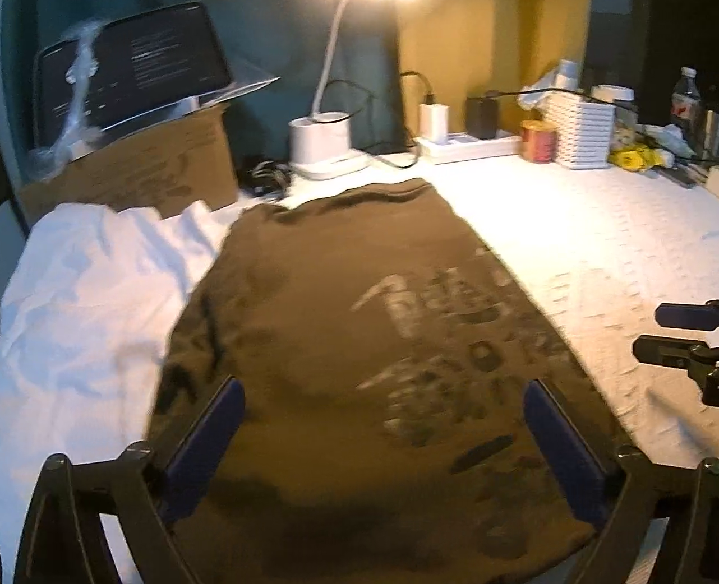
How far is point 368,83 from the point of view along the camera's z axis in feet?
1.480

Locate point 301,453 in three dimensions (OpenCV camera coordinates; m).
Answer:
(-0.030, 0.079, 0.156)

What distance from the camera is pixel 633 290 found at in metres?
0.244

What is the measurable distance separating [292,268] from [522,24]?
556 millimetres

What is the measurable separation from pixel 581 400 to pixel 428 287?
13.6cm

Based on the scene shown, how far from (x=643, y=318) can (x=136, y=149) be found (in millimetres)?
514

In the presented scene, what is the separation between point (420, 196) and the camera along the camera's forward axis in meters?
0.349

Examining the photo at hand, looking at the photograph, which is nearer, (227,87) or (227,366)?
(227,366)

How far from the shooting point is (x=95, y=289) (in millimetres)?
224

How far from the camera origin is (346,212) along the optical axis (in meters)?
0.336

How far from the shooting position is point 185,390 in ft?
0.566

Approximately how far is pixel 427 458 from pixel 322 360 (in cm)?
8.5

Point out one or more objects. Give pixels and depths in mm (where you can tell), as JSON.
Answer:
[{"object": "olive-brown shirt", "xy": [365, 361], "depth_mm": 201}, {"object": "white cloth", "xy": [79, 294]}, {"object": "cardboard box", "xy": [136, 176], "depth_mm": 308}, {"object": "lit desk lamp", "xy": [326, 148], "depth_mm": 467}]

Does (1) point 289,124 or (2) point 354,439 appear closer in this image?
(2) point 354,439

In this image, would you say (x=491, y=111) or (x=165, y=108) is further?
(x=491, y=111)

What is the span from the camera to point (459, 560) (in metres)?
0.111

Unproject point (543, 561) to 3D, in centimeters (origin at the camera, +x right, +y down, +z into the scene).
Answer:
(7.9, 12.2, 10.2)

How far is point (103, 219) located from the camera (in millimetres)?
264
